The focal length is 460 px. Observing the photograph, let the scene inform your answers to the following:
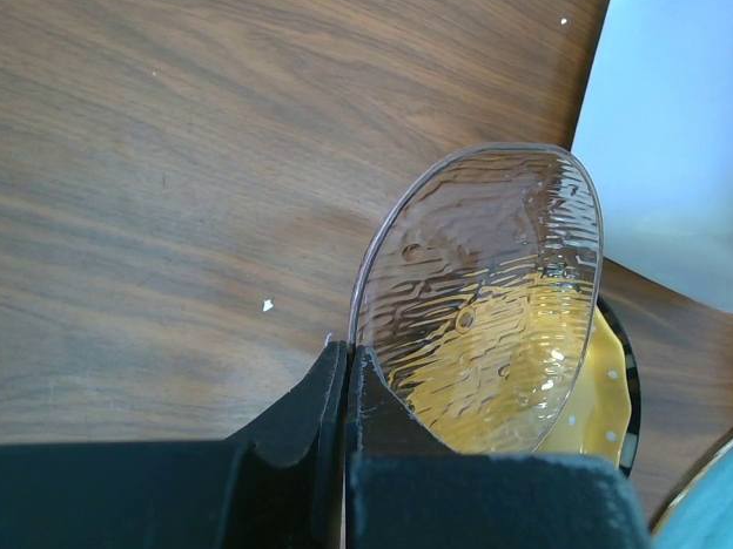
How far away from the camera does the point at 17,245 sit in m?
0.237

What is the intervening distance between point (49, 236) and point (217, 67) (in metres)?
0.132

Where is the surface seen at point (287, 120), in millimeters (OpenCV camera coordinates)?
(-49, -96, 284)

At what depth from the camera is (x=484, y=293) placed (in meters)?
0.189

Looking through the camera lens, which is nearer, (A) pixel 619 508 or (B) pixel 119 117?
(A) pixel 619 508

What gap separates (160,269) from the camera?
260 mm

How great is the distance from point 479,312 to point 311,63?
197 mm

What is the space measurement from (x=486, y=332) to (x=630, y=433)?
0.232 meters

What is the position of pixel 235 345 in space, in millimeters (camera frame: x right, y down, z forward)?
(-78, 42, 274)

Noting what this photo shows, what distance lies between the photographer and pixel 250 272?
0.909ft

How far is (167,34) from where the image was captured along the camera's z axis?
261mm

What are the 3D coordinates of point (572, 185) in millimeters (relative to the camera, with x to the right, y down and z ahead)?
(87, -37, 191)

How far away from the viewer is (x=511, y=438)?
0.201m

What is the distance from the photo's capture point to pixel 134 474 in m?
0.038

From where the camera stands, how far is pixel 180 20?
0.263m

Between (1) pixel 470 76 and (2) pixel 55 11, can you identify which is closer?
(2) pixel 55 11

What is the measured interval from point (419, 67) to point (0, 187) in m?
0.258

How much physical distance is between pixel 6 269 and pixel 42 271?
16mm

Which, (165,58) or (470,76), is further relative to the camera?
(470,76)

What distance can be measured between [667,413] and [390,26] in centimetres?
40.2

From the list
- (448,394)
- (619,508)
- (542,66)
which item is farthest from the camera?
(542,66)

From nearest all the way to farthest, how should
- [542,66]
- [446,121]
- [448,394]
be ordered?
[448,394] < [446,121] < [542,66]

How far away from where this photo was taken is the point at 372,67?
0.304 meters
